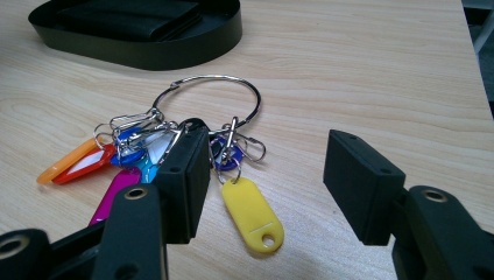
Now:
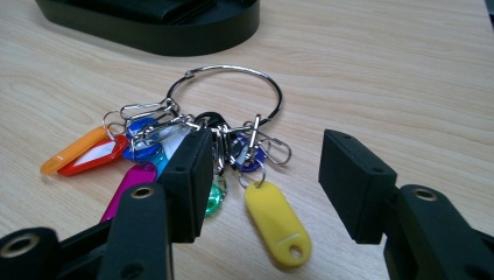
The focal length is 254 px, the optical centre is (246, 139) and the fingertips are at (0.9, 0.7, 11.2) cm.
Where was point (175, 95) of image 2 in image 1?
[160, 105]
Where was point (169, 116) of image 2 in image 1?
[154, 124]
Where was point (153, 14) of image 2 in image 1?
[141, 33]
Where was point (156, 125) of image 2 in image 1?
[139, 132]
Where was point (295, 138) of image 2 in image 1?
[272, 137]
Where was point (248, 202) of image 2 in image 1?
[225, 197]
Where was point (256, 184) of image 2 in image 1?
[233, 181]
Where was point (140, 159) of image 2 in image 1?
[126, 164]
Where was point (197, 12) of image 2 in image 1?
[184, 28]
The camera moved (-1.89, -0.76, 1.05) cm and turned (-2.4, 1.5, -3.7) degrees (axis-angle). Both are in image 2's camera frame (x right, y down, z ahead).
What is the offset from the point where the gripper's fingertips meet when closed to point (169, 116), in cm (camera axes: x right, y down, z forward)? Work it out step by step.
In image 1: (154, 124)
Lens distortion: small
Corrected for the turn = (154, 124) rotated by (2.4, -1.5, 3.7) degrees = (148, 107)
Shift in x = 148 - 169 = -21 px
Pixels from centre = 148 - 246 = -98 px
Depth = (focal length × move right - pixels from centre × move ahead) / shift = (254 × (-1.89) - (-98) × 1.05) / (-21) = (-480.06 - (-102.9)) / (-21) = -377.16 / (-21) = 18.0 cm
Right of the camera = (x - centre x) × depth / focal length = (169 - 246) × 18.0 / 254 = -5.5 cm
Down from the camera = (y - centre y) × depth / focal length = (116 - 139) × 18.0 / 254 = -1.6 cm
From the fingertips = (right, down, depth) - fingertips = (-5.5, -1.6, 18.0) - (0.9, 0.7, 11.2) = (-6.4, -2.3, 6.8) cm
Would the fingertips close on that exact spot? no
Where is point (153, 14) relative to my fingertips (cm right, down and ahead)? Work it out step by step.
In image 1: (141, 33)
Lens distortion: small
Corrected for the turn = (141, 33) rotated by (2.4, -1.5, 3.7) degrees = (139, 12)
Shift in x = 139 - 153 = -14 px
Pixels from centre = 139 - 246 = -107 px
Depth = (focal length × move right - pixels from centre × move ahead) / shift = (254 × (-1.89) - (-107) × 1.05) / (-14) = (-480.06 - (-112.35)) / (-14) = -367.71 / (-14) = 26.3 cm
Right of the camera ≈ -9.7 cm
Down from the camera ≈ -13.1 cm
From the fingertips = (right, down, depth) - fingertips = (-9.7, -13.1, 26.3) - (0.9, 0.7, 11.2) = (-10.6, -13.8, 15.1) cm
Would the fingertips close on that exact spot? no
